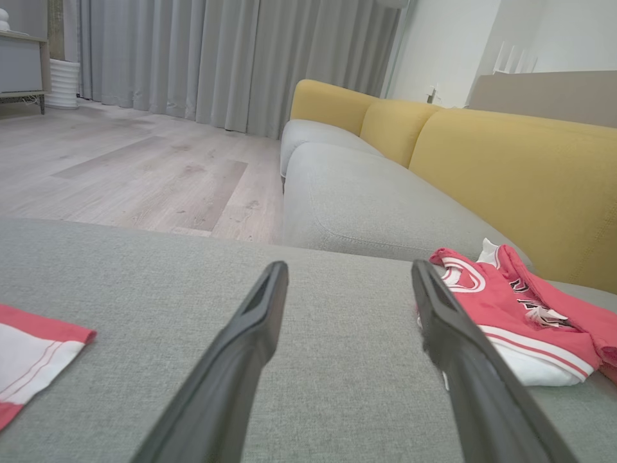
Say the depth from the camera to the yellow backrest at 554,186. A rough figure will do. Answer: 2 feet.
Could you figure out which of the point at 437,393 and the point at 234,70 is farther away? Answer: The point at 234,70.
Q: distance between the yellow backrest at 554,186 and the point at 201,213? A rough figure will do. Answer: 4 feet.
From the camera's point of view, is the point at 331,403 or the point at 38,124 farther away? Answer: The point at 38,124.
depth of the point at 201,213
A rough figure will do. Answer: 5 feet.
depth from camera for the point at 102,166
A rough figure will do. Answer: 5 feet.
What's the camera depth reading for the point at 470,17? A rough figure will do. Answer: 6 feet.
